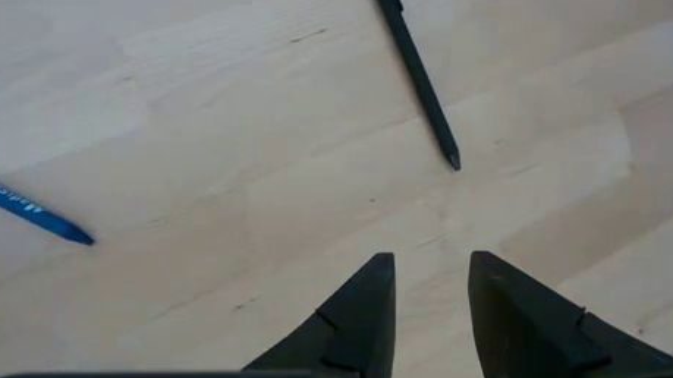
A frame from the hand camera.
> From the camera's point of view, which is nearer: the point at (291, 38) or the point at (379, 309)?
point at (379, 309)
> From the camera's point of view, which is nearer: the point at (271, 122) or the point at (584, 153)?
point at (271, 122)
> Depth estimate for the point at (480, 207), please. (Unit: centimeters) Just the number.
30.1
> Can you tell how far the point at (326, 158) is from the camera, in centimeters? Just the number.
27.9
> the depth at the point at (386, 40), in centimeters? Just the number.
28.9
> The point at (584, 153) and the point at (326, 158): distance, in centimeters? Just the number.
18.6
